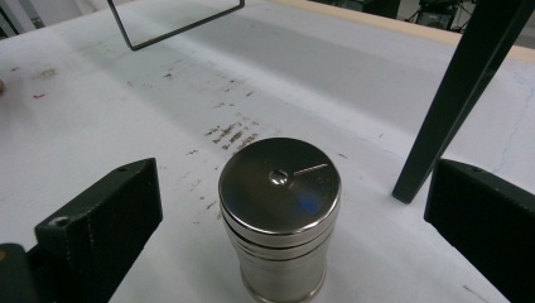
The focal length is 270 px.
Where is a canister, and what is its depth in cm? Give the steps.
Location: (280, 213)
Edges: (223, 220), (336, 220)
Apparent size = 336 − 223 = 113 px
True size ≈ 3.5 cm
Distance from the camera = focal length × true size / apparent size = 270 × 3.5 / 113 = 8.4 cm
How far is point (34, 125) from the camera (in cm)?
25.4
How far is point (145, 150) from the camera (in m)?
0.219
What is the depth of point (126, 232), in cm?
7.2
